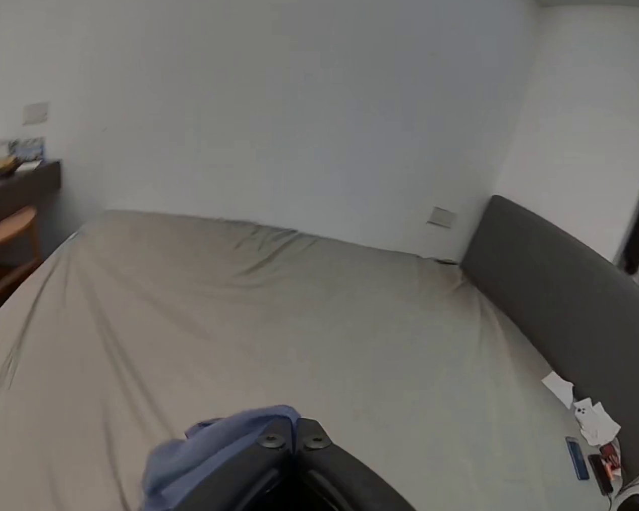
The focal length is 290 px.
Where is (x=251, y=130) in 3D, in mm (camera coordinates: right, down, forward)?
(-279, -545, 1149)

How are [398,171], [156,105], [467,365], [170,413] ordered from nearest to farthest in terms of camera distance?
[170,413]
[467,365]
[156,105]
[398,171]

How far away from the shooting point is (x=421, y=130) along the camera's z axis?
1.284 metres

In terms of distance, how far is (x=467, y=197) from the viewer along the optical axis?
1492mm

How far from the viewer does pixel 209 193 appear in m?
1.232

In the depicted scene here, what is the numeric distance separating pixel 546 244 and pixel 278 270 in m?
1.203

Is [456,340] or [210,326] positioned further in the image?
[456,340]

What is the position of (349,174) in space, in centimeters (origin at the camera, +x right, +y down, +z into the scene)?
(14.4, -38.3, 132.2)

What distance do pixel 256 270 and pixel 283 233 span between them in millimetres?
385

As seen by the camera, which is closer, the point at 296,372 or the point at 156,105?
the point at 296,372

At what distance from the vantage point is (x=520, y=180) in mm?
1320

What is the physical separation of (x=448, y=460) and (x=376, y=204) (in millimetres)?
1170

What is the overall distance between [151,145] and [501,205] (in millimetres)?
1755

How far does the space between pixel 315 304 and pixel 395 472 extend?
545 mm

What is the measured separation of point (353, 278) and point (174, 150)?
944 mm

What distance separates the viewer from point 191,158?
1144 mm

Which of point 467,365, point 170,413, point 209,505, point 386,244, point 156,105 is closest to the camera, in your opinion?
point 209,505

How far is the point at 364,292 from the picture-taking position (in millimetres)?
1038

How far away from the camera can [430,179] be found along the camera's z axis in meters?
1.406

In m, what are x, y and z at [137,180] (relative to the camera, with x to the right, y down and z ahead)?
(-0.818, -0.369, 1.124)

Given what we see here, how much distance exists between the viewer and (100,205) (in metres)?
1.119

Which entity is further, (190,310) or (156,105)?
(156,105)

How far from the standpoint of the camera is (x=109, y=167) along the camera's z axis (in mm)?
1059
